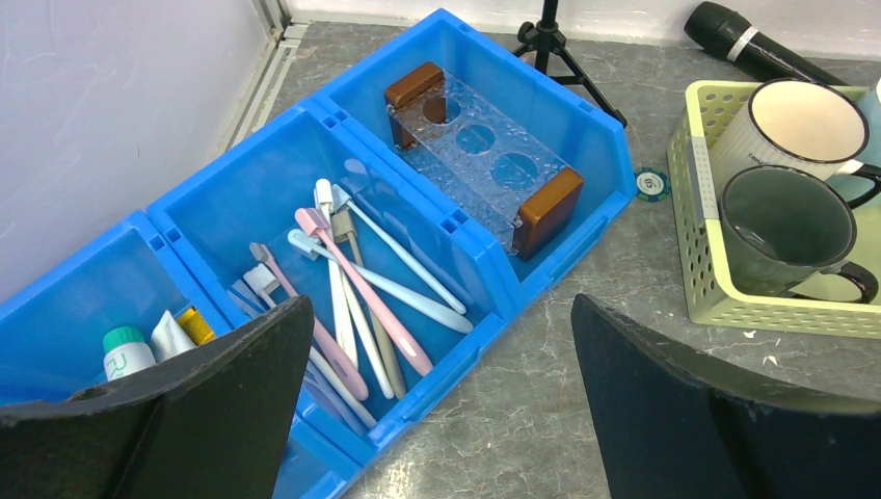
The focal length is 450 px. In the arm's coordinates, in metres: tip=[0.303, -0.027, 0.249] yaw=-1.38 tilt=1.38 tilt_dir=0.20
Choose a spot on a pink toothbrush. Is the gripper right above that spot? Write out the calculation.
Pink toothbrush: at (313, 224)
Going straight down, the gripper lands at: (455, 416)
Gap right in the image ≈ -0.119 m
Gap up in the image ≈ 0.150 m
Image right, in the arm's axes = (cos(yaw), sin(yaw)) = (cos(-1.38), sin(-1.38)) = (0.190, -0.982)
Image up, in the arm's axes = (-sin(yaw), cos(yaw)) = (0.982, 0.190)
Move = gap right × image right + gap up × image up = -0.119 × (0.190, -0.982) + 0.150 × (0.982, 0.190) = (0.125, 0.145) m
Target = tip + move = (0.303, -0.027) + (0.125, 0.145) = (0.428, 0.118) m
Distance to move = √(0.125² + 0.145²) = 0.191 m
Lined up (within 0.02 m)? 0.191 ≥ 0.02, so no
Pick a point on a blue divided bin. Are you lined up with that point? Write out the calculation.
Blue divided bin: at (579, 132)
Going straight down, the gripper lands at: (455, 416)
Gap right in the image ≈ 0.107 m
Gap up in the image ≈ 0.203 m
Image right, in the arm's axes = (cos(yaw), sin(yaw)) = (cos(-1.38), sin(-1.38)) = (0.190, -0.982)
Image up, in the arm's axes = (-sin(yaw), cos(yaw)) = (0.982, 0.190)
Move = gap right × image right + gap up × image up = 0.107 × (0.190, -0.982) + 0.203 × (0.982, 0.190) = (0.220, -0.067) m
Target = tip + move = (0.303, -0.027) + (0.220, -0.067) = (0.523, -0.094) m
Distance to move = √(0.220² + (-0.067)²) = 0.230 m
Lined up (within 0.02 m)? 0.230 ≥ 0.02, so no
